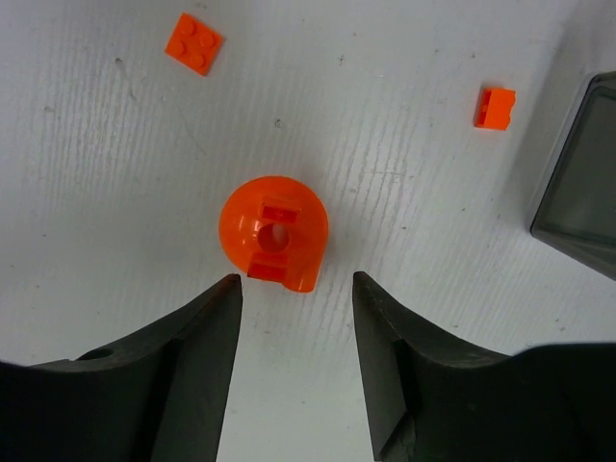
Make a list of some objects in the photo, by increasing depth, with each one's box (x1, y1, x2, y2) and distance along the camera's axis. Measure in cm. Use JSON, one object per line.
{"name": "orange lego brick", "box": [165, 13, 223, 75], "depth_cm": 14.1}
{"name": "orange lego brick", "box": [475, 88, 516, 131], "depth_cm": 15.3}
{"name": "orange round plastic part", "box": [218, 176, 328, 293], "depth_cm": 15.9}

